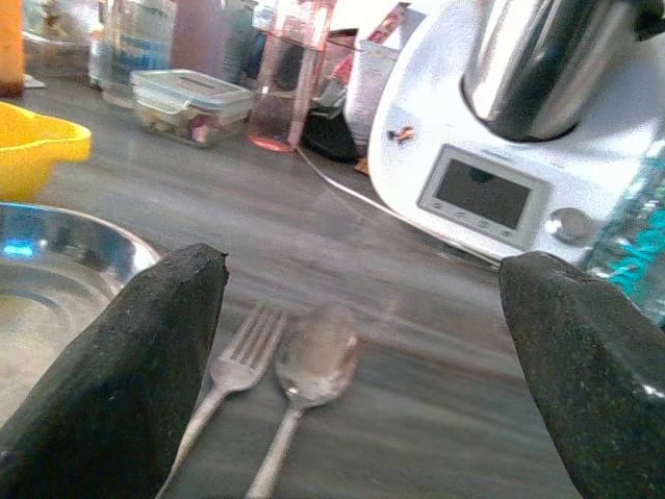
Operator: Need the farther of pixel (163, 234) and the fork @ (233, 368) from the camera.
Robot: Pixel (163, 234)
Operator: distance from camera to pixel (104, 276)?
Robot: 22.6 cm
Operator: Give me the difference in range between pixel (638, 25) and pixel (264, 264), the first being farther.
Robot: 10.7 cm
Operator: How much distance lies between the fork @ (233, 368) and pixel (10, 276), point to point?
Robot: 12.4 cm
Operator: What distance separates pixel (163, 234) from pixel (638, 25)?
Robot: 49.6 cm
Operator: camera to pixel (429, 360) distance pls
Robot: 27.3 cm
